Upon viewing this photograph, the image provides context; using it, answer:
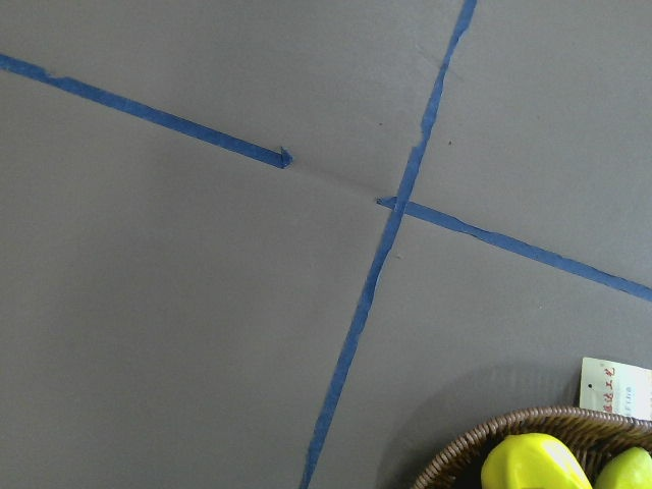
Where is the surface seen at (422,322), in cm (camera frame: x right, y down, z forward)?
(7.1, 5.9, 35.2)

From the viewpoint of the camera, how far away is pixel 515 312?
14.14 inches

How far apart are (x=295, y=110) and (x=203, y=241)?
117 mm

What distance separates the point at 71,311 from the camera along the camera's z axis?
33.0 centimetres

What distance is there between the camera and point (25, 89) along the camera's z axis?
1.080 ft

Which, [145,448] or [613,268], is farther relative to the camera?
[613,268]

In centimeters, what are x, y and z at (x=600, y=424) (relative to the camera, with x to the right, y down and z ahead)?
(18.4, 12.2, 31.6)

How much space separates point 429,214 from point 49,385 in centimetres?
29.7

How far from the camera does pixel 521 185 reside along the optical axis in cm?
36.1

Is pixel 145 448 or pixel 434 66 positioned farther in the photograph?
pixel 434 66

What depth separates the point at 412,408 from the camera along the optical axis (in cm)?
35.0

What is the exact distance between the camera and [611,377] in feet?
1.17

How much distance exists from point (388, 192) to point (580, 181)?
152 millimetres

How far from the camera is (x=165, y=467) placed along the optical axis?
333 mm

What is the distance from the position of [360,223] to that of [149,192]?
0.503ft

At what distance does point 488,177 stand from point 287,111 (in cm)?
15.9

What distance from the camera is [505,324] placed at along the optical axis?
0.36 meters

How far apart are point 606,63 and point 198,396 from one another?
1.321 feet

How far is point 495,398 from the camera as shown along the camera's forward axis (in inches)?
14.00

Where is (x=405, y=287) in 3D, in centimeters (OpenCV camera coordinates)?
(5.9, 3.4, 35.1)

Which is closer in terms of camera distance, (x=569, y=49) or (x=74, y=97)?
(x=74, y=97)
